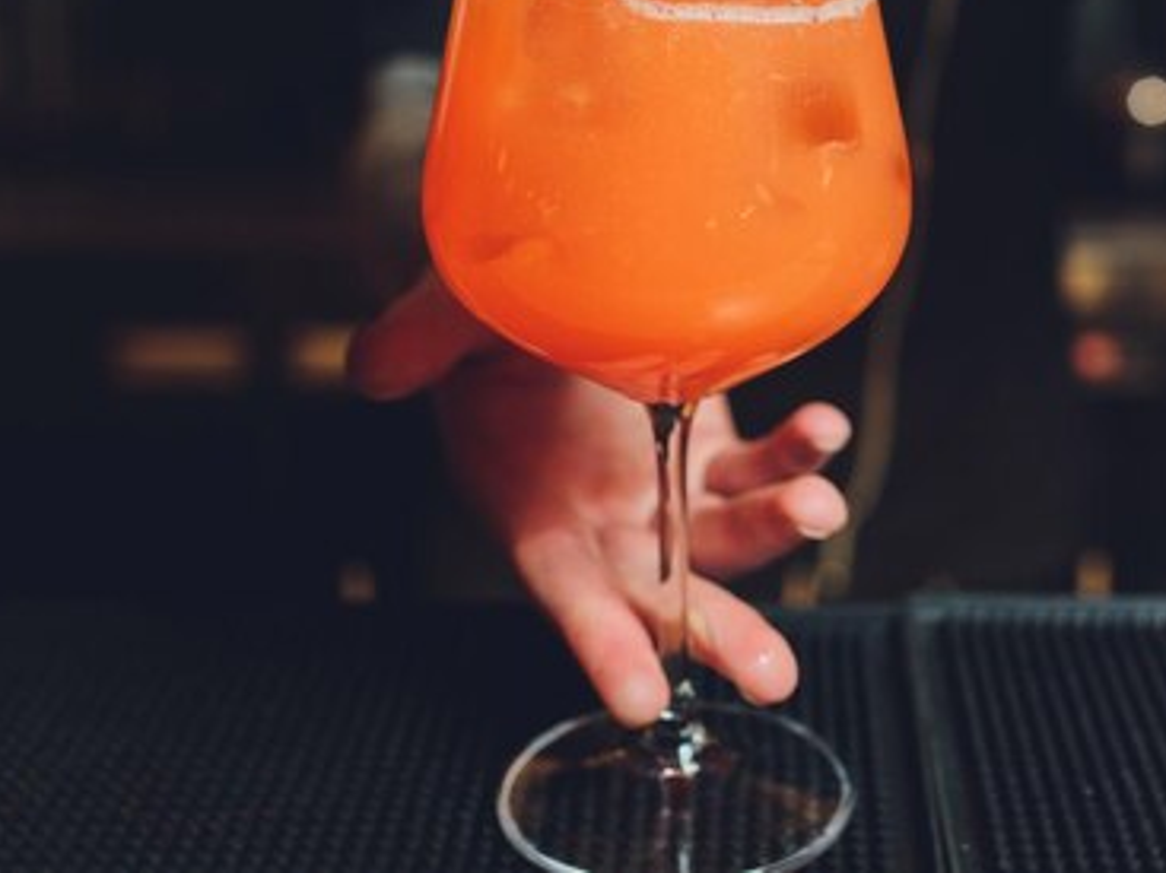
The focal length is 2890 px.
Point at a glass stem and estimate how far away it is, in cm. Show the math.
Position in the image: (675, 595)
Edge pixels: (671, 404), (678, 779)
Span in the image = √((678 − 671)² + (779 − 404)²) = 375 px
Actual span ≈ 7.9 cm
Distance from the camera = focal length × actual span / span in the image = 2890 × 7.9 / 375 = 60.9 cm
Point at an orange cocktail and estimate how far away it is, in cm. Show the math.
Position in the image: (665, 160)
Edge pixels: (443, 90), (900, 236)
Span in the image = √((900 − 443)² + (236 − 90)²) = 480 px
Actual span ≈ 9.9 cm
Distance from the camera = focal length × actual span / span in the image = 2890 × 9.9 / 480 = 59.6 cm
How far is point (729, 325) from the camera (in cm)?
59.9
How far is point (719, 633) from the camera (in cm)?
59.9
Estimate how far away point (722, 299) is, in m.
0.596
